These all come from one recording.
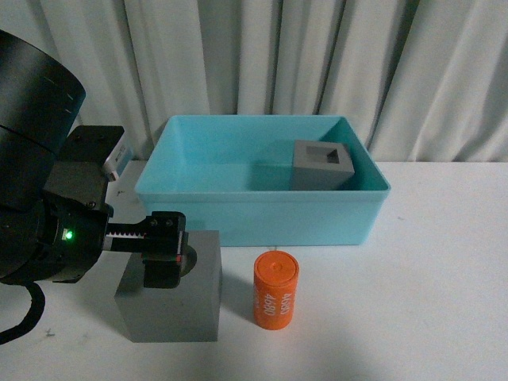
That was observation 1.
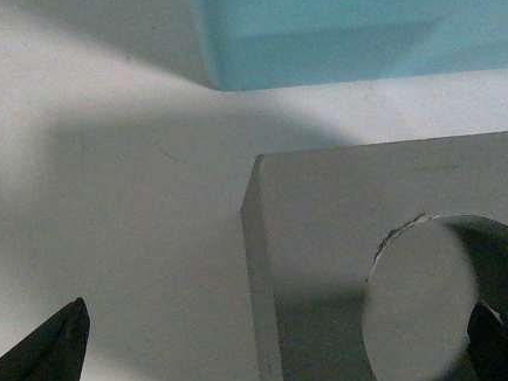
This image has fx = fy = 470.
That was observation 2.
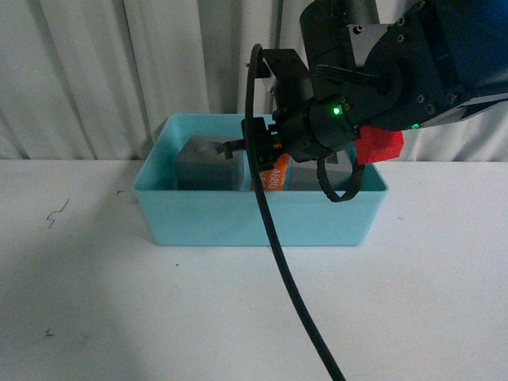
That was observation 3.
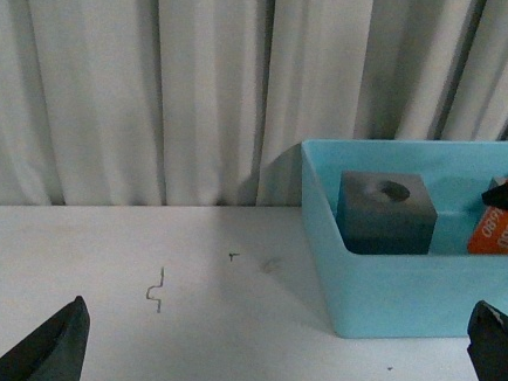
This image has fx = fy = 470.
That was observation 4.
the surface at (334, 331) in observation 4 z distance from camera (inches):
17.5
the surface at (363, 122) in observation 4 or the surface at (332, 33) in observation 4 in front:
surface at (332, 33) in observation 4
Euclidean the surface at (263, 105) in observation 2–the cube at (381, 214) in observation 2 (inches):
4.1
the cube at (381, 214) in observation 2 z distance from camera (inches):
4.4
